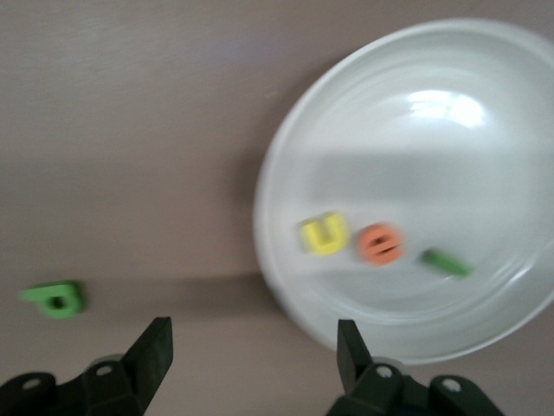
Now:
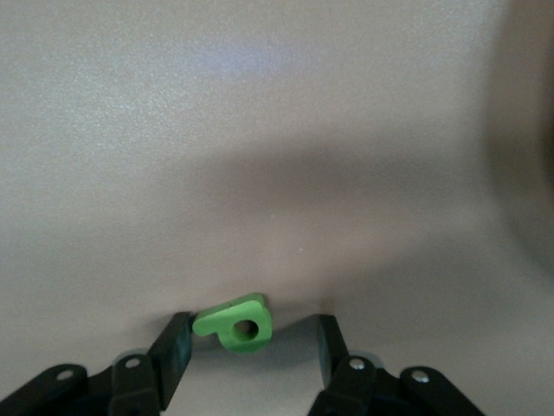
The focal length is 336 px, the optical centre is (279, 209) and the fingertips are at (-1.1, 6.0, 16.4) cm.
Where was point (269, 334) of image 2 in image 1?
[72, 309]
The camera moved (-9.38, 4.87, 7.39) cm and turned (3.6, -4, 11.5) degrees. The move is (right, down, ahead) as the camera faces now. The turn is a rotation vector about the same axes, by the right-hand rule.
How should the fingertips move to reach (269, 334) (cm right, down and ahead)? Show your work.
Match in image 1: (72, 309)
Lens distortion: small
Without the rotation = (72, 309) rotated by (-3.6, 4, -11.5) degrees = (124, 365)
Shift in x = 124 - 269 = -145 px
Pixels from centre = 124 - 279 = -155 px
Depth = (focal length · move right - pixels from centre · move ahead) / shift = (336 · (-9.38) - (-155) · 7.39) / (-145) = (-3151.68 - (-1145.45)) / (-145) = -2006.23 / (-145) = 13.8 cm
Right of the camera = (x - centre x) · depth / focal length = (269 - 279) · 13.8 / 336 = -0.4 cm
Down from the camera = (y - centre y) · depth / focal length = (334 - 209) · 13.8 / 336 = 5.1 cm
From the fingertips = (right, down, depth) - fingertips = (-0.4, 5.1, 13.8) - (-1.1, 6.0, 16.4) = (0.7, -0.9, -2.6) cm
Is that point where the fingertips would close? maybe
